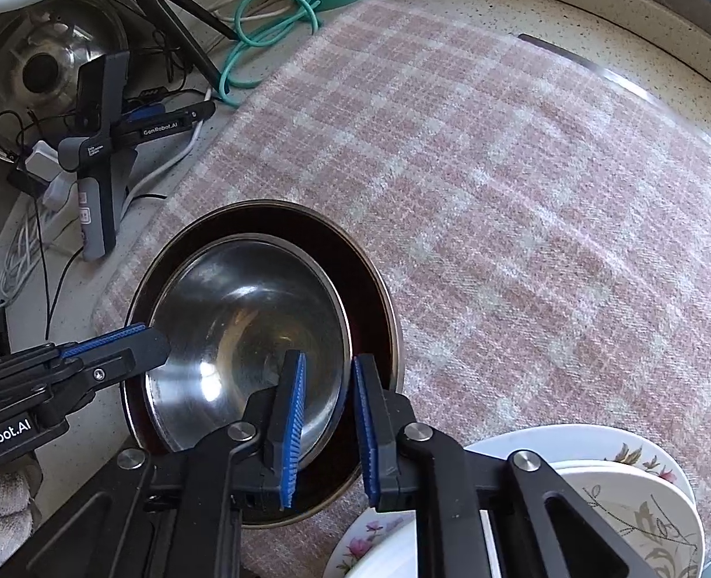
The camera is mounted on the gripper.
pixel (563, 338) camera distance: 15.6 centimeters
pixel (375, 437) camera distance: 8.0 centimeters
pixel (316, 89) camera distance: 25.7 centimeters
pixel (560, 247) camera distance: 16.5 centimeters
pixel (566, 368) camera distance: 15.4 centimeters
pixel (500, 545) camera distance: 5.8 centimeters
